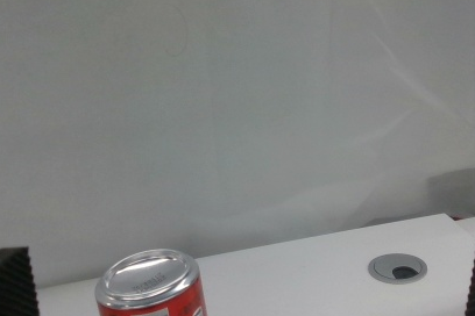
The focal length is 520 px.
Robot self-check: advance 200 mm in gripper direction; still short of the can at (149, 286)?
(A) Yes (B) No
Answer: (B)
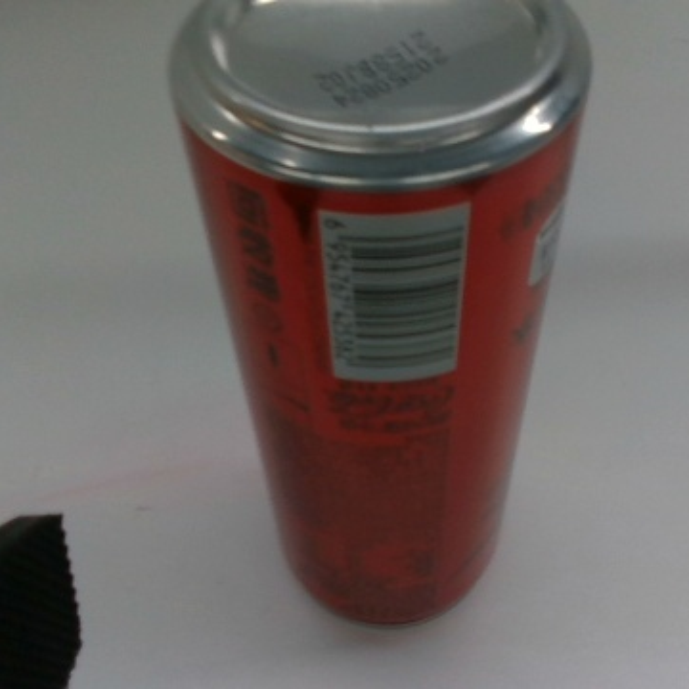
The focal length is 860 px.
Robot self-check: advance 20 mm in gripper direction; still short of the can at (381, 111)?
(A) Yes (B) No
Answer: (B)
